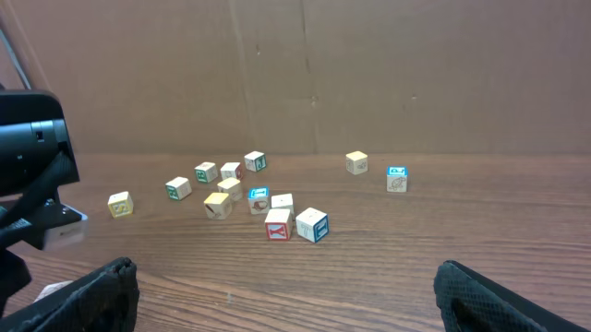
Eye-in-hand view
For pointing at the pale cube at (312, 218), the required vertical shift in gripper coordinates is down.
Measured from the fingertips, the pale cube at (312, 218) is 11.8 inches away.
